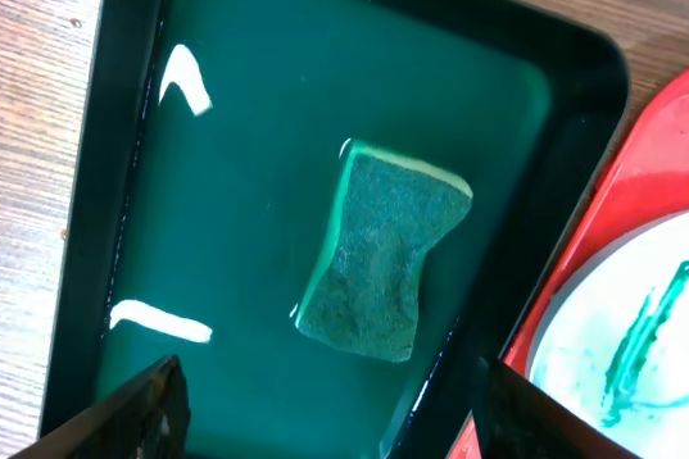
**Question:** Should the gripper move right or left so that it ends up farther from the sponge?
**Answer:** left

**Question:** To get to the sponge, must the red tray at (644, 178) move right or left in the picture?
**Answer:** left

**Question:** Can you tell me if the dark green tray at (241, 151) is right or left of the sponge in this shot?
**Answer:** left

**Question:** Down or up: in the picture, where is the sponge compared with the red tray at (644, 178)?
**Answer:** down

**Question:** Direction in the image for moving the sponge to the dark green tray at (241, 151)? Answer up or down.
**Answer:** up

